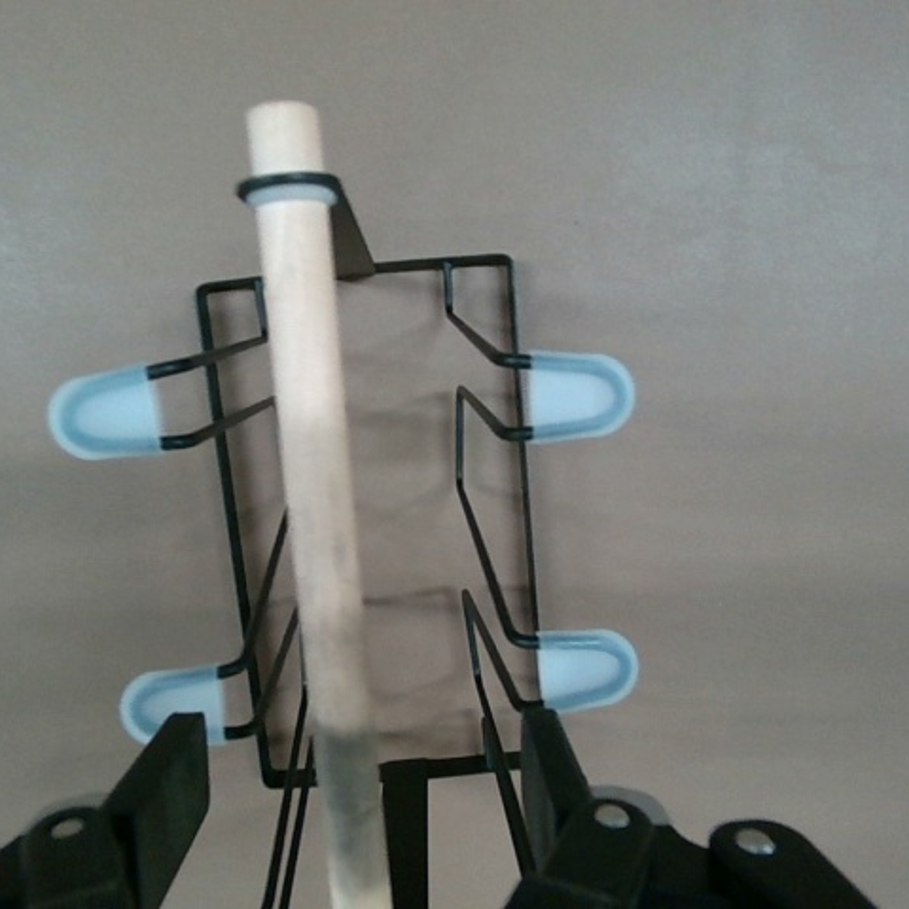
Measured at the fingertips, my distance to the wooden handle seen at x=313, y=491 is 2.4 in.
